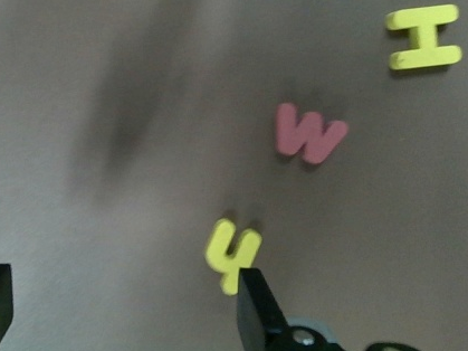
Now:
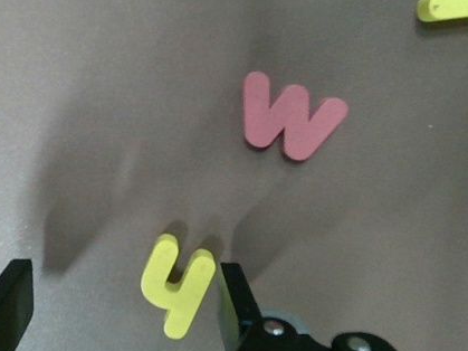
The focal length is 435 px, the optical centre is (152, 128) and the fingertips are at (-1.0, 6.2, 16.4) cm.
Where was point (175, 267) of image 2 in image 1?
[231, 242]
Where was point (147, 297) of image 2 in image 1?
[210, 264]
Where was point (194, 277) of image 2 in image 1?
[245, 248]
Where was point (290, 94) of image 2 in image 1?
[309, 118]
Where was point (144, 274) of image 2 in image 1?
[207, 247]
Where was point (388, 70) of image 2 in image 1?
[372, 102]
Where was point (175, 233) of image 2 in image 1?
[231, 218]
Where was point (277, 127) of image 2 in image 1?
[301, 141]
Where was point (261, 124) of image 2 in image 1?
[291, 139]
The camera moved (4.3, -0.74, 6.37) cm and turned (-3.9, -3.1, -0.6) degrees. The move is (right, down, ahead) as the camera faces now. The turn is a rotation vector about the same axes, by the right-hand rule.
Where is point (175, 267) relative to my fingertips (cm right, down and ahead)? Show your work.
Same point in image 1: (231, 242)
Lens distortion: small
Without the rotation = (231, 242) rotated by (3.9, 3.1, 0.6) degrees = (253, 213)
Shift in x = 253 - 175 = 78 px
Pixels from centre = 253 - 152 = 101 px
Depth = (focal length · move right - pixels from centre · move ahead) / shift = (435 · 4.3 - 101 · 6.37) / 78 = (1870.5 - 643.37) / 78 = 1227.13 / 78 = 15.7 cm
Right of the camera = (x - centre x) · depth / focal length = (175 - 152) · 15.7 / 435 = 0.8 cm
Down from the camera = (y - centre y) · depth / focal length = (267 - 128) · 15.7 / 435 = 5.0 cm
Offset = (right, down, depth) - fingertips = (0.8, 5.0, 15.7) - (-1.0, 6.2, 16.4) = (1.8, -1.2, -0.7) cm
Would the fingertips close on that exact spot? maybe
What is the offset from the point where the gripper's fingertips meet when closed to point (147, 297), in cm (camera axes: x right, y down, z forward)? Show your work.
Same point in image 1: (210, 264)
Lens distortion: small
Without the rotation = (210, 264) rotated by (3.9, 3.1, 0.6) degrees = (232, 234)
Shift in x = 232 - 147 = 85 px
Pixels from centre = 232 - 152 = 80 px
Depth = (focal length · move right - pixels from centre · move ahead) / shift = (435 · 4.3 - 80 · 6.37) / 85 = (1870.5 - 509.6) / 85 = 1360.9 / 85 = 16.0 cm
Right of the camera = (x - centre x) · depth / focal length = (147 - 152) · 16.0 / 435 = -0.2 cm
Down from the camera = (y - centre y) · depth / focal length = (297 - 128) · 16.0 / 435 = 6.2 cm
Offset = (right, down, depth) - fingertips = (-0.2, 6.2, 16.0) - (-1.0, 6.2, 16.4) = (0.8, 0.0, -0.4) cm
Would the fingertips close on that exact spot? yes
